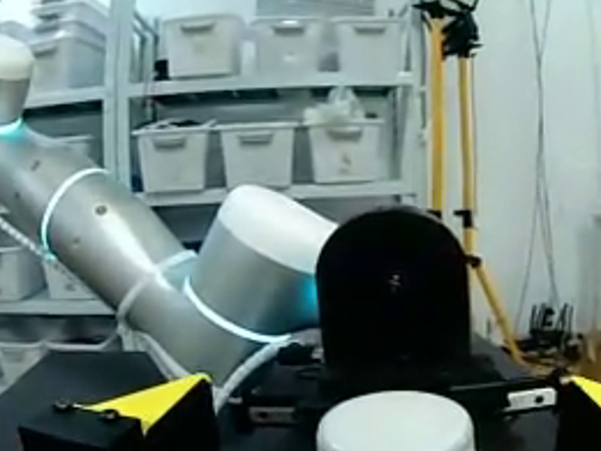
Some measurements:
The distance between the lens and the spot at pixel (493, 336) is 231 cm.
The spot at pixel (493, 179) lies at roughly 225 cm from the camera.
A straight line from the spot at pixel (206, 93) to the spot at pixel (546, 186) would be 172 cm long.
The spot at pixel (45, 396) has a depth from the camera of 54 cm.
